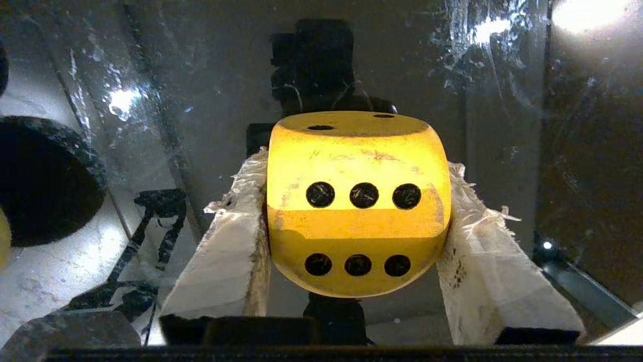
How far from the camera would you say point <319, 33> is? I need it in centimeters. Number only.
12.5
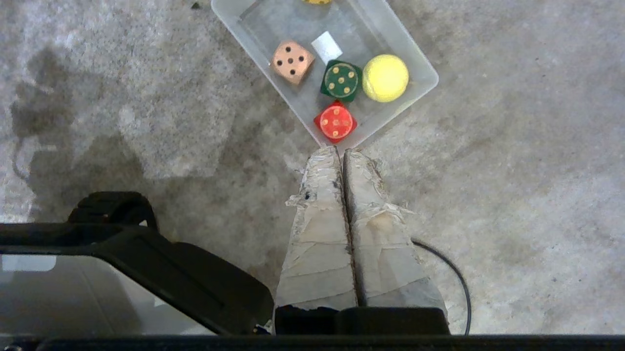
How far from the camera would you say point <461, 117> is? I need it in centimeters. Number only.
49.2
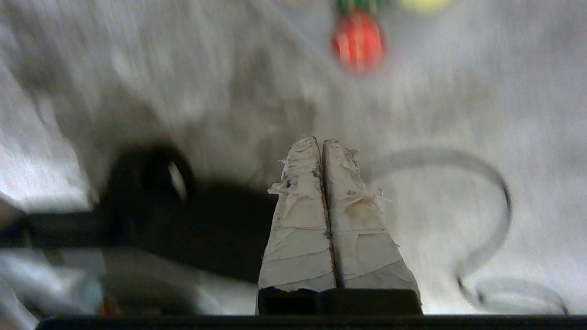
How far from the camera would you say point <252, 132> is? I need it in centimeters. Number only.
47.7
